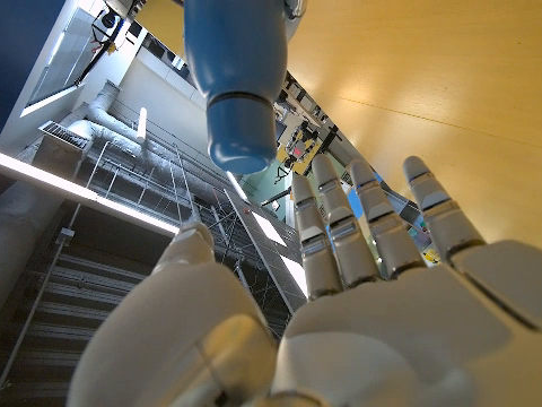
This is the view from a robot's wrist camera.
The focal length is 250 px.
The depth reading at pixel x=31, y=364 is 8.8 ft.
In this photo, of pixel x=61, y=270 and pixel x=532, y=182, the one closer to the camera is pixel x=532, y=182.
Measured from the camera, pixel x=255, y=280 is 15.6 ft away.
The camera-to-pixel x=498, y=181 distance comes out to 1.9 ft.
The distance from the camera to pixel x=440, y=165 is 2.5 ft.
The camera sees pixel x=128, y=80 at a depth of 22.7 ft.
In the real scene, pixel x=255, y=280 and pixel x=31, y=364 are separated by 9.6 ft, point to point.
